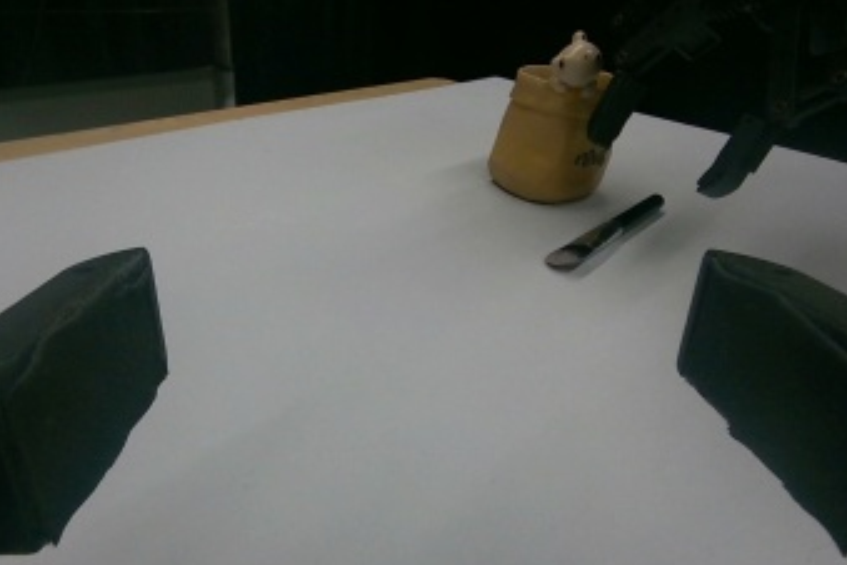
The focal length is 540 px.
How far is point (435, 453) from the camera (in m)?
0.185
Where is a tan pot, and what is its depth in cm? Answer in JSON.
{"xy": [548, 138], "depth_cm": 35.4}
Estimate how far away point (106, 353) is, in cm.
7.2
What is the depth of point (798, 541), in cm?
16.7
